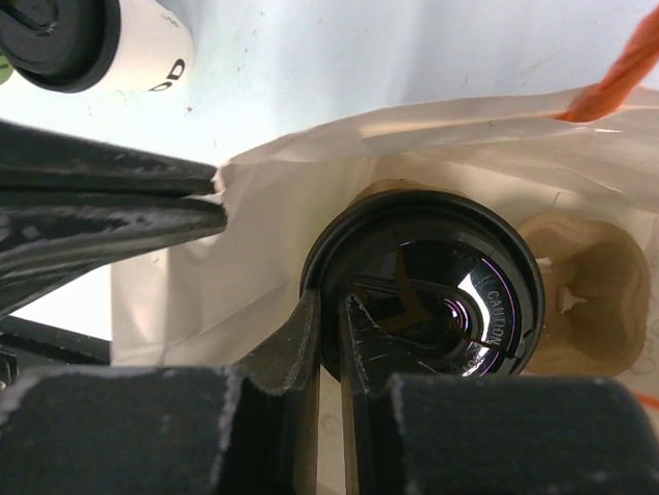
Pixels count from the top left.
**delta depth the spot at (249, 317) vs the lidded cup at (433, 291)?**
5.5 inches.

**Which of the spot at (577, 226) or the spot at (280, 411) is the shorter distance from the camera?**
The spot at (280, 411).

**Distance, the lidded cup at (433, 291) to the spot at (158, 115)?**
12.1 inches.

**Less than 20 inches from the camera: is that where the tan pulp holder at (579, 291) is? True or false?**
True.

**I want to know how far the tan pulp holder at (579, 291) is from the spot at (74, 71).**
14.3 inches.

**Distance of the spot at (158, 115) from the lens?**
14.1 inches.

